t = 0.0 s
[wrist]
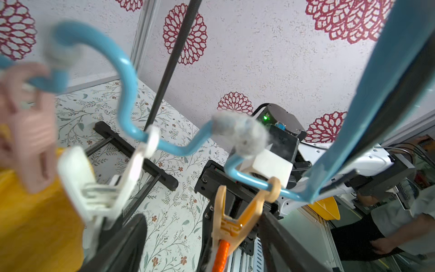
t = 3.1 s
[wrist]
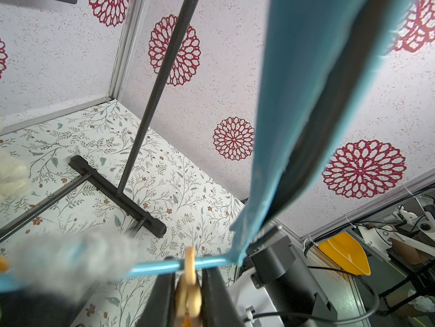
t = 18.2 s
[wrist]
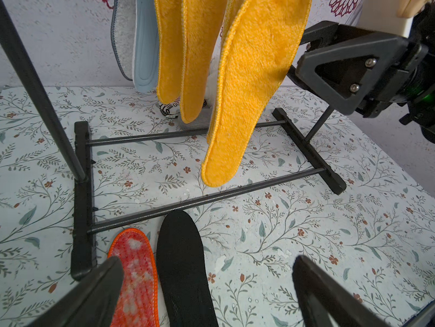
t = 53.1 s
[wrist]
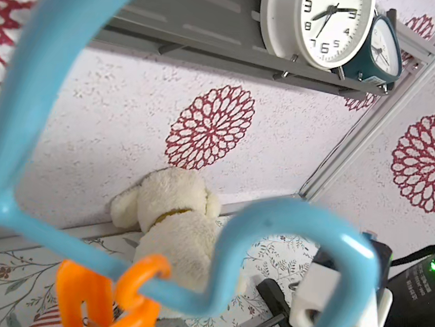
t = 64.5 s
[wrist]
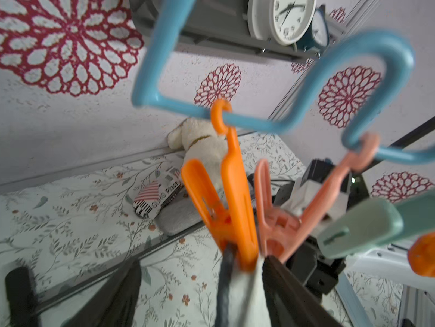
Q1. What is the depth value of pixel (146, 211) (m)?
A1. 0.386 m

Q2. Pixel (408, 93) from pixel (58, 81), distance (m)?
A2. 0.967 m

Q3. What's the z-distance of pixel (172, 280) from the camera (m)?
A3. 0.356 m

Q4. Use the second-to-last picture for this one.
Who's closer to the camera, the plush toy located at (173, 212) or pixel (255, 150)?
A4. the plush toy located at (173, 212)

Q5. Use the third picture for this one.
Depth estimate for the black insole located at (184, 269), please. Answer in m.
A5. 0.288 m

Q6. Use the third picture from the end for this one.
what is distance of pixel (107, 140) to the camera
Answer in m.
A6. 0.407 m

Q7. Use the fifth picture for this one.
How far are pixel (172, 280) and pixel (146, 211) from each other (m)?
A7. 0.139 m

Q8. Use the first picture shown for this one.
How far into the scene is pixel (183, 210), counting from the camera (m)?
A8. 0.472 m

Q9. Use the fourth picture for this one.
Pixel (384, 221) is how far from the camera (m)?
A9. 0.870 m

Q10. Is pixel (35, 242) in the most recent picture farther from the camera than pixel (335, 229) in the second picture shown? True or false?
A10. false

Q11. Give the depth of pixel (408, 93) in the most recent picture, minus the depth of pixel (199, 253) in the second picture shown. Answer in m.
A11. 0.111 m

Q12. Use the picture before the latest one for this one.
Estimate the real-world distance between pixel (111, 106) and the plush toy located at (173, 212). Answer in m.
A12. 0.173 m

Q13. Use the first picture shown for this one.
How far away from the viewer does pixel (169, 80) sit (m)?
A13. 0.332 m

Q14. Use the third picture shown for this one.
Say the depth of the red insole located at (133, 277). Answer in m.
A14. 0.090 m

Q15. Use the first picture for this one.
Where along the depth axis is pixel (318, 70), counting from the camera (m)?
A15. 0.562 m

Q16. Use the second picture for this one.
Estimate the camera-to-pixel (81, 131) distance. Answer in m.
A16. 0.567 m

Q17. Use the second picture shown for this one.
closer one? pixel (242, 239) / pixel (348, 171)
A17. pixel (242, 239)

